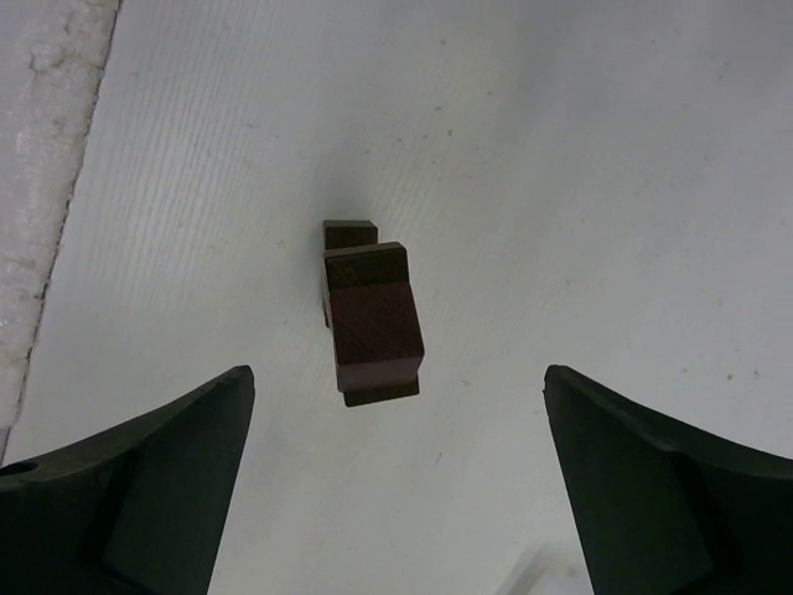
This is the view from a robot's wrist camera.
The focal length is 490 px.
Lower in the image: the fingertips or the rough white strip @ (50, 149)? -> the fingertips
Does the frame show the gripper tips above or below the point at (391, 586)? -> above
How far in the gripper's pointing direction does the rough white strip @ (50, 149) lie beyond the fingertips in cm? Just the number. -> 14.1
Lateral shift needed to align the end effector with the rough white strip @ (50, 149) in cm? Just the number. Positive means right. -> -18.5
